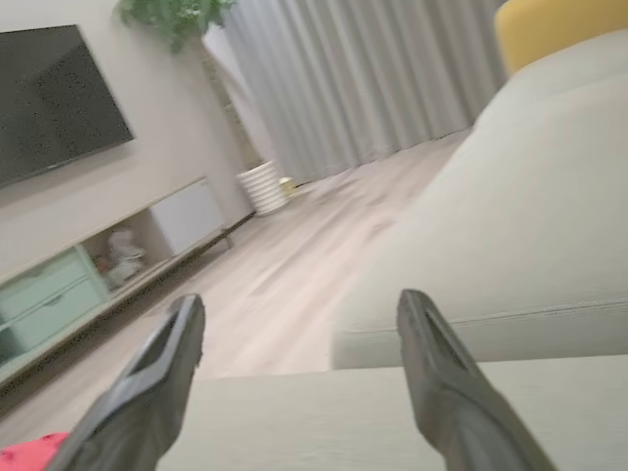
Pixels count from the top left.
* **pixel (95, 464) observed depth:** 0.07 m
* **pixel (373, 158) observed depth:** 4.10 m
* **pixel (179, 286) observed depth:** 2.75 m
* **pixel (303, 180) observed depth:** 4.49 m
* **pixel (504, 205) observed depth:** 0.70 m
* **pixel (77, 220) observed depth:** 2.70 m
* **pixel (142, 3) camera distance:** 3.34 m
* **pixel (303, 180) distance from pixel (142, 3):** 1.91 m
